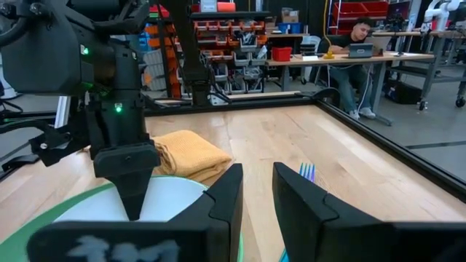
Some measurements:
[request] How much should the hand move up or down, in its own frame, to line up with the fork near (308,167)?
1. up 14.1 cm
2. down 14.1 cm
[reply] 2
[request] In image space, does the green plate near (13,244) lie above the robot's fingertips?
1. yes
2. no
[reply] 2
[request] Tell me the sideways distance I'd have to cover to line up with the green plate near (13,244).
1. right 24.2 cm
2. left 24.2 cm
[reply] 2
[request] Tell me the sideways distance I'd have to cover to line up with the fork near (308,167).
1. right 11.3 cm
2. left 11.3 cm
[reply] 1
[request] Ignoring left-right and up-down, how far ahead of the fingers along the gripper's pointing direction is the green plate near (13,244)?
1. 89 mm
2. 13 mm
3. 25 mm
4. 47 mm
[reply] 1
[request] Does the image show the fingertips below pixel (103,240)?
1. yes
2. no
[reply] 2
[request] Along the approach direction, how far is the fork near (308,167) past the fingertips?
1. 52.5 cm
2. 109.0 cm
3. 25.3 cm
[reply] 3
